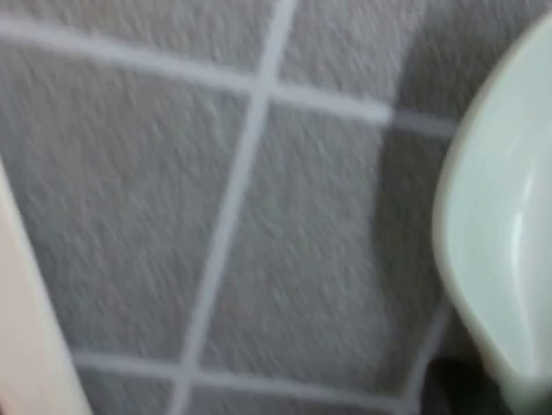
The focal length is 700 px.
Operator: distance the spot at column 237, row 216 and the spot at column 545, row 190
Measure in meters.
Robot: 0.048 m.
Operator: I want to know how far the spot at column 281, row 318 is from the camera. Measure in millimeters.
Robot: 116 mm.
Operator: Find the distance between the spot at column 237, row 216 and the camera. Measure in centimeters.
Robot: 10.9 cm.
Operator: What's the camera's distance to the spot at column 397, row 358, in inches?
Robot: 4.8 in.
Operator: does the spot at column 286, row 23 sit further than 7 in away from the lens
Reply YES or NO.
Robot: NO.
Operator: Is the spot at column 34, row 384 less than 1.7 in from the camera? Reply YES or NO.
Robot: NO.
